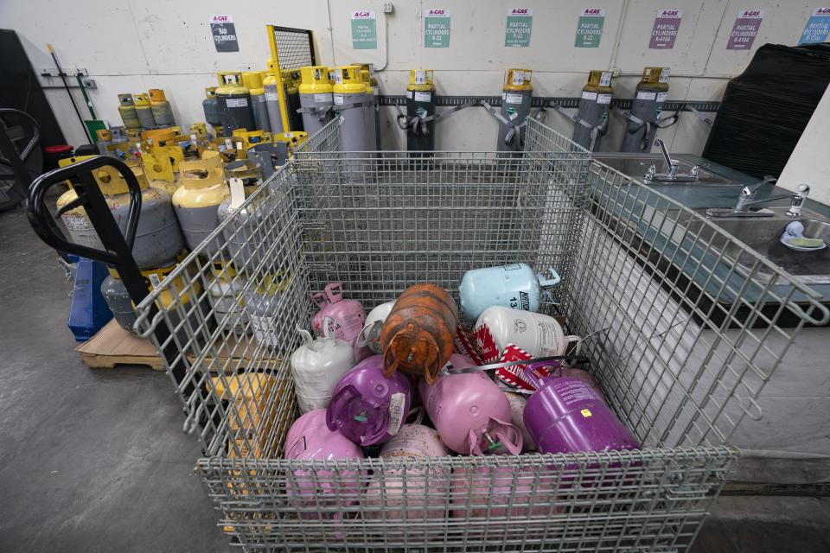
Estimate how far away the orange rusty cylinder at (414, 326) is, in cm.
114.6
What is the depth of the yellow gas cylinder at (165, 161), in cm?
209.6
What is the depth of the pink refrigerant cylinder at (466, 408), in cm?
109.5
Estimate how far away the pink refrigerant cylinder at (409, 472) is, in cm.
90.6
